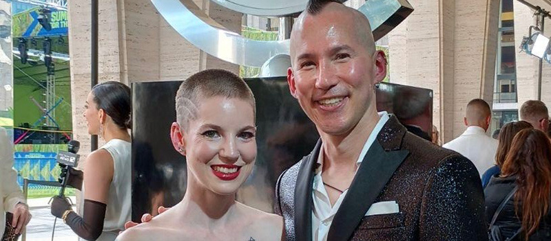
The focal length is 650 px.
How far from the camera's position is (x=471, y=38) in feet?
28.4

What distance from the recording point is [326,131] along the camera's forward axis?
1559 mm

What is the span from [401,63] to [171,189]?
6.99 metres

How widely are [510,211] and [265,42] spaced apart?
173 centimetres

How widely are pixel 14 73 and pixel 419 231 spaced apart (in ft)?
15.0

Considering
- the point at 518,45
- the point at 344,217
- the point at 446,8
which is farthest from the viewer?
the point at 518,45

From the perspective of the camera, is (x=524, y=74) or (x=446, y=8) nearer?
(x=446, y=8)

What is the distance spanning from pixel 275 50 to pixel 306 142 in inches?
25.7

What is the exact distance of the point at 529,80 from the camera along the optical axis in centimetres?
1354

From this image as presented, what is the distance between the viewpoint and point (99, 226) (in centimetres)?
270

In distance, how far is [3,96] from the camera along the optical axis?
14.0ft

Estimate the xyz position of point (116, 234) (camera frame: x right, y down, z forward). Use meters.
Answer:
(-0.71, 0.51, 2.91)

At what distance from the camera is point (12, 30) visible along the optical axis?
4.70 metres

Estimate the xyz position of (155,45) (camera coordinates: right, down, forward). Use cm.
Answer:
(-94, -58, 505)

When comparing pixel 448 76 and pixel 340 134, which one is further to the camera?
pixel 448 76

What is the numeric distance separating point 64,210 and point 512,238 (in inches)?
92.8

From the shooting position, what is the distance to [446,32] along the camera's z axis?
8.45 meters

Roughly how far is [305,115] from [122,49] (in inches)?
108

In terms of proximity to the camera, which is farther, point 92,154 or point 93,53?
point 93,53

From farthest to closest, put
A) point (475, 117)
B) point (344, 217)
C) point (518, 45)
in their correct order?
point (518, 45) → point (475, 117) → point (344, 217)

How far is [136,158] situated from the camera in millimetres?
2588

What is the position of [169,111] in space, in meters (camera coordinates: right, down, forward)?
(-0.41, -0.04, 2.54)

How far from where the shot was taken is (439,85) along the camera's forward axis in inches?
327
